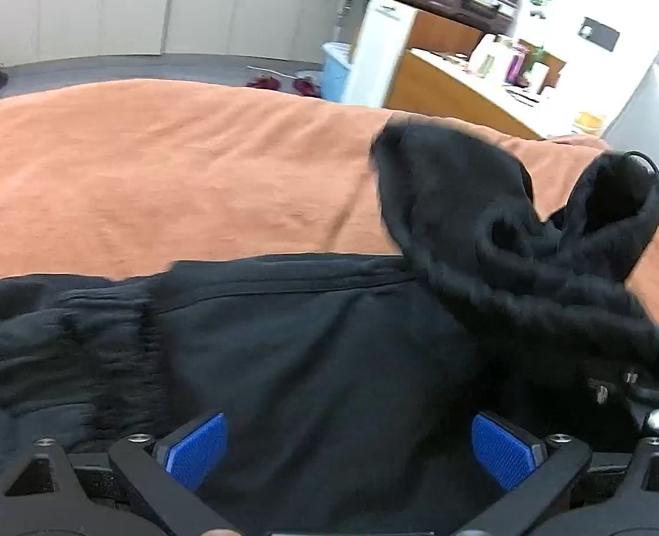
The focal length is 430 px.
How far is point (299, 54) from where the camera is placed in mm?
2575

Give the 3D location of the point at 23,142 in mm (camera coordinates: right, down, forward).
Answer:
(-299, -131, 334)

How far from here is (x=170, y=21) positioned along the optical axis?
85.57 inches

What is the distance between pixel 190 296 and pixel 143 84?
0.335 meters

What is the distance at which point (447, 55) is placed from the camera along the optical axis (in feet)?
4.247

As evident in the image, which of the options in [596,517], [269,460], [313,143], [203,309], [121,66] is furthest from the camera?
[121,66]

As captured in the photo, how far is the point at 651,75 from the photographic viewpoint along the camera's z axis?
76.6 centimetres

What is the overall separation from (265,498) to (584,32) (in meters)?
1.519

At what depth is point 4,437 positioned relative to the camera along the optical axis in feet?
0.390

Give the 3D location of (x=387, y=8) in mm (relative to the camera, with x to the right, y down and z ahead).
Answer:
(201, -979, 1405)

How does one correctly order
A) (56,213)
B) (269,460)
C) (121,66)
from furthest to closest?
(121,66) > (56,213) > (269,460)

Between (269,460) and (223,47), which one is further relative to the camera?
(223,47)

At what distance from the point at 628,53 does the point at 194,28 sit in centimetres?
228.2

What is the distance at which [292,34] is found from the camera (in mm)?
2465

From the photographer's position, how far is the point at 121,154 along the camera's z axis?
35.5cm

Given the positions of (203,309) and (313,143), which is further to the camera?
(313,143)

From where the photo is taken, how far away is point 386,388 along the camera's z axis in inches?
7.91

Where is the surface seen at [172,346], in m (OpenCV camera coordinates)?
(-0.072, 0.034, 0.186)

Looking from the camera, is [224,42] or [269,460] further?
[224,42]

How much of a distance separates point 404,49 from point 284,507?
1.488 m

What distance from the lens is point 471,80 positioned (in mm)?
1086

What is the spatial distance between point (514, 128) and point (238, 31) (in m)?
2.065

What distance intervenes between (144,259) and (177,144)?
0.154 meters
